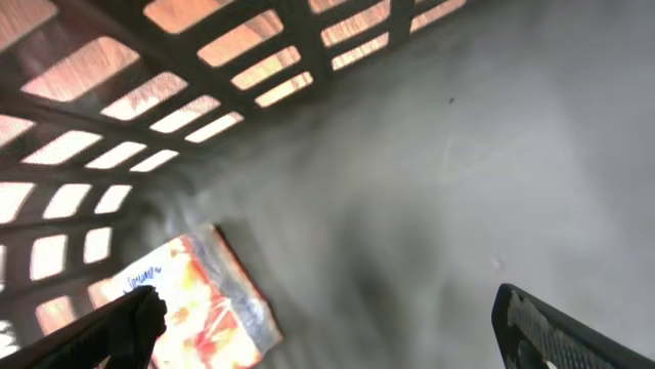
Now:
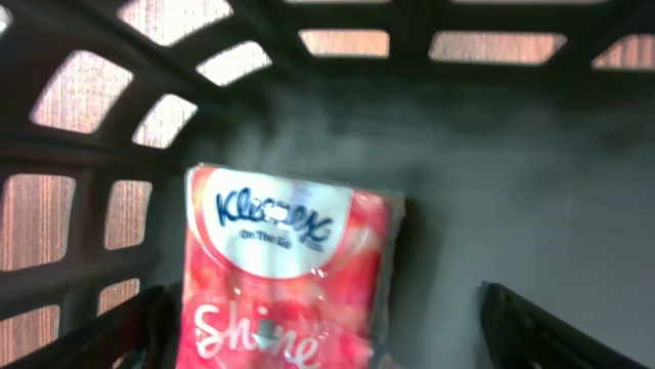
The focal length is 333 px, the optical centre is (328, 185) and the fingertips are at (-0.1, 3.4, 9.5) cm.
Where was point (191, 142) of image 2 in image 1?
[120, 245]
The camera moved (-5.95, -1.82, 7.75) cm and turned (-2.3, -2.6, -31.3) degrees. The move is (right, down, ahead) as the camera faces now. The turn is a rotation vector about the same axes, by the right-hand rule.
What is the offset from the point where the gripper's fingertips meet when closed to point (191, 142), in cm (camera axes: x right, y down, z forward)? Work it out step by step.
Same point in image 1: (120, 245)
Lens distortion: too large to triangulate
Estimated depth ≈ 10.1 cm
Right of the camera = (x − centre x) × depth ÷ focal length = (191 − 328) × 10.1 ÷ 333 = -4.2 cm
Down from the camera = (y − centre y) × depth ÷ focal length = (142 − 185) × 10.1 ÷ 333 = -1.3 cm
From the fingertips = (right, down, depth) − fingertips = (-4.2, -1.3, 10.1) − (-0.1, 3.4, 9.5) = (-4.1, -4.7, 0.6) cm
Would the fingertips close on that exact spot? no
